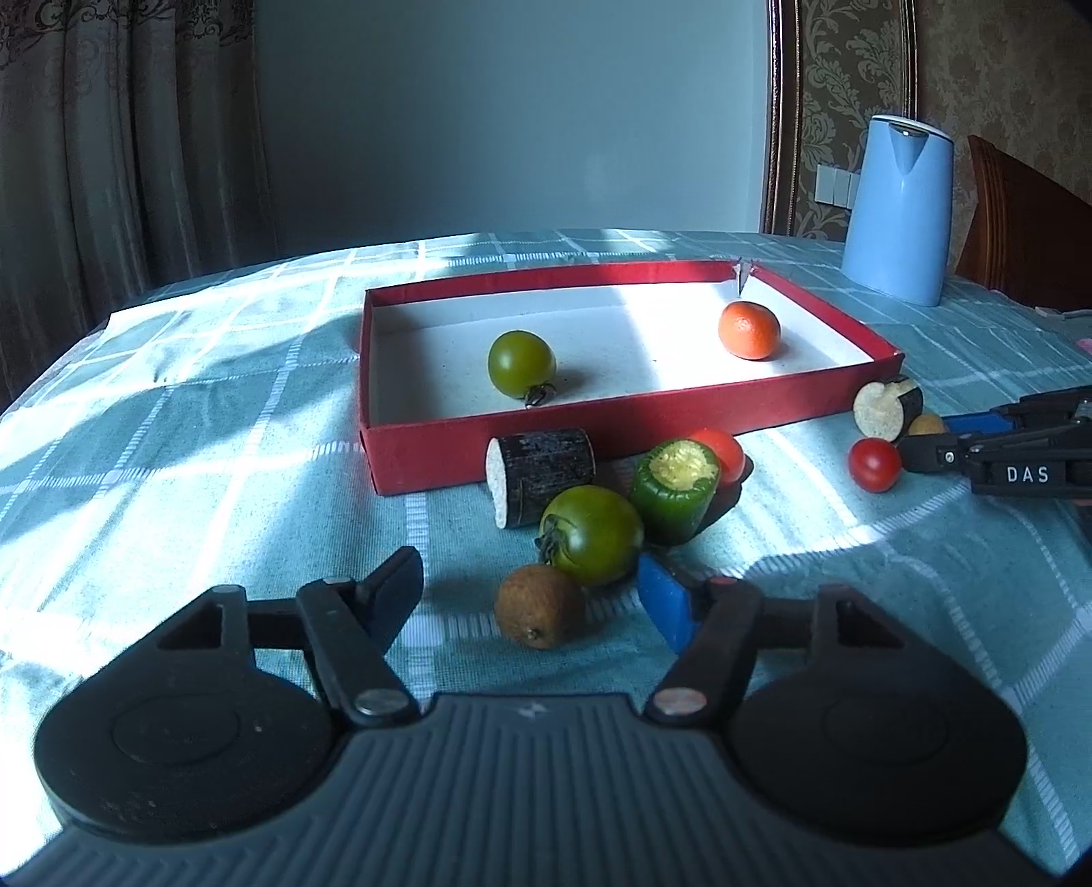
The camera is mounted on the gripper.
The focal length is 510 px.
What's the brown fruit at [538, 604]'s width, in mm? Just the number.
27
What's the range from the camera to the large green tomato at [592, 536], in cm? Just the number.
15.5
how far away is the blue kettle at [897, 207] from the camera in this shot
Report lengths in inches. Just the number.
17.8
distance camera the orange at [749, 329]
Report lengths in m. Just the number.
0.301
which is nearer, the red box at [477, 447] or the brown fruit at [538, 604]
brown fruit
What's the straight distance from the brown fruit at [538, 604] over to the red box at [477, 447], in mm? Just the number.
81
